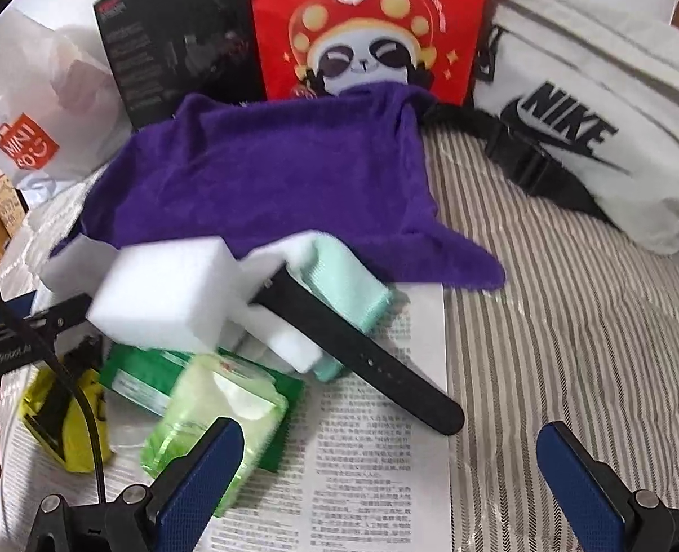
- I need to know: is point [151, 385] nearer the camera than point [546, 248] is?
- Yes
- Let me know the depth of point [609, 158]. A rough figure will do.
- Approximately 21 centimeters
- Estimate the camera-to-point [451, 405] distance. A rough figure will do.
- Approximately 17 centimeters
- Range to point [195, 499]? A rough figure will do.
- Approximately 7 centimeters
